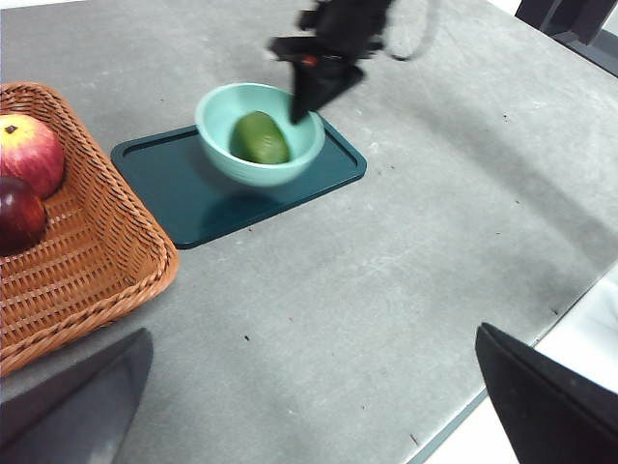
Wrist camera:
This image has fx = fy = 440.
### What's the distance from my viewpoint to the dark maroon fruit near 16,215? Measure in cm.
Looks like 35.3 centimetres.

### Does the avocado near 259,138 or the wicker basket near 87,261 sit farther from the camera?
The avocado is more distant.

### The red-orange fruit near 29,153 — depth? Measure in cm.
The depth is 37.9 centimetres.

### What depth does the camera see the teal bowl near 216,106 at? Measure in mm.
Close to 461 millimetres.

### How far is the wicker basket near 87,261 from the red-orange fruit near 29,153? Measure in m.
It comes to 0.105 metres.

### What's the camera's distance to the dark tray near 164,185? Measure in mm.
It's about 474 millimetres away.

